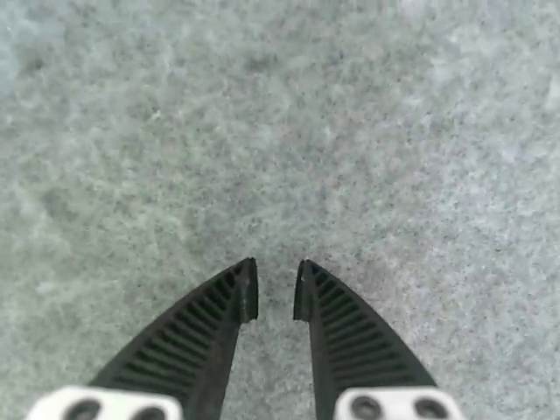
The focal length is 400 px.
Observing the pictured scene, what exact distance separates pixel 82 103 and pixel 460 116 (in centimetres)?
12.0

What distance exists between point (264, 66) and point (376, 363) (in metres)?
0.091

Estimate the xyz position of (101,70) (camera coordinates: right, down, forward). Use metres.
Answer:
(-0.052, -0.040, 0.119)

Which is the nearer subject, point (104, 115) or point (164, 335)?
point (164, 335)

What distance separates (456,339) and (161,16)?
0.467 ft

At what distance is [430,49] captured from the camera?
0.131 metres

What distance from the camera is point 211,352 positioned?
0.089 metres

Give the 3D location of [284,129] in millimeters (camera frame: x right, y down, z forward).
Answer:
(3, -24, 127)

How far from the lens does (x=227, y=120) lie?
124 millimetres

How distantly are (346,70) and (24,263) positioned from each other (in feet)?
0.379

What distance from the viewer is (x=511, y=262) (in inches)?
5.45

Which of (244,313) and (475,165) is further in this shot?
(475,165)

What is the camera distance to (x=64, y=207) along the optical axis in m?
0.120

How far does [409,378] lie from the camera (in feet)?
0.263

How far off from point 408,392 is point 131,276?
0.086 meters

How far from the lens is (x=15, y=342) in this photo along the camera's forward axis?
12.0cm

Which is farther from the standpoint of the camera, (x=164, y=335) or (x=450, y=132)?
(x=450, y=132)

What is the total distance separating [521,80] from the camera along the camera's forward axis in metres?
0.135

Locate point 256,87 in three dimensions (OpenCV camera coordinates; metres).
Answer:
(-0.006, -0.037, 0.125)

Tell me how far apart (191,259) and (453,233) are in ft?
0.289

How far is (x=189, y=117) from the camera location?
0.123m
